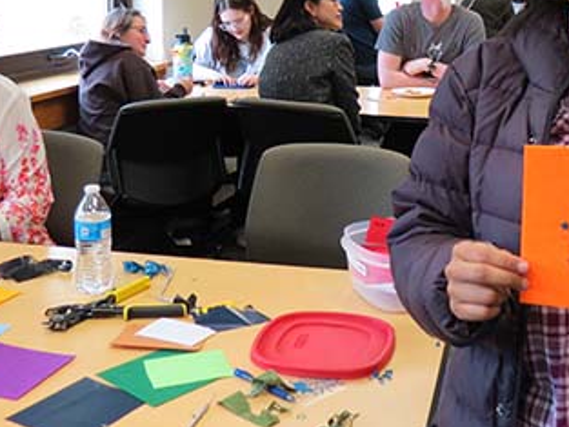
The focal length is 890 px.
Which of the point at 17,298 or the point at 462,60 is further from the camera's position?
the point at 17,298

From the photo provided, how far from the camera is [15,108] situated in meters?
2.39

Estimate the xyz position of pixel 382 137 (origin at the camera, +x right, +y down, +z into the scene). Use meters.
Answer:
(0.51, -0.40, 4.62)

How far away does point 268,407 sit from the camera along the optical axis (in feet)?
4.81

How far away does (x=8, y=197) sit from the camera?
7.85 feet

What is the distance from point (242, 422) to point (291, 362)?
0.19 meters

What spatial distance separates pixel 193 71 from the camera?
505 cm

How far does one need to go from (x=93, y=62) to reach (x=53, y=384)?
102 inches

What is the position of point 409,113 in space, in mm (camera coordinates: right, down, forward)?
(559, -445, 3931)

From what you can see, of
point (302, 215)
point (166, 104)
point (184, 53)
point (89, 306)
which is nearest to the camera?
point (89, 306)

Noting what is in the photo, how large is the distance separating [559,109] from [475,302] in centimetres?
27

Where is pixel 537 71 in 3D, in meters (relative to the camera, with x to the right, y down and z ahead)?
(0.31, -0.17, 1.07)

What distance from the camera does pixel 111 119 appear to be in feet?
12.9

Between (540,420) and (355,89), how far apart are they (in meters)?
2.74

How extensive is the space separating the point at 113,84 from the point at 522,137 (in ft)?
9.98

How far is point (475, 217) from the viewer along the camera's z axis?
110cm

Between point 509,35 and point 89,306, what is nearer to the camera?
point 509,35

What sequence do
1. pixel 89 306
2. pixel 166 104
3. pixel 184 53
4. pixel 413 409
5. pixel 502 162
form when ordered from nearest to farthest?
pixel 502 162, pixel 413 409, pixel 89 306, pixel 166 104, pixel 184 53

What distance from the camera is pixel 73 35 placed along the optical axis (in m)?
5.16

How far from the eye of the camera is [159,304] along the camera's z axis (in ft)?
6.12

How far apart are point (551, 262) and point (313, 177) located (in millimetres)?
1445

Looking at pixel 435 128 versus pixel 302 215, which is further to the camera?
pixel 302 215

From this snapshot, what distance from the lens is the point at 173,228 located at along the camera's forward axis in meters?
3.92
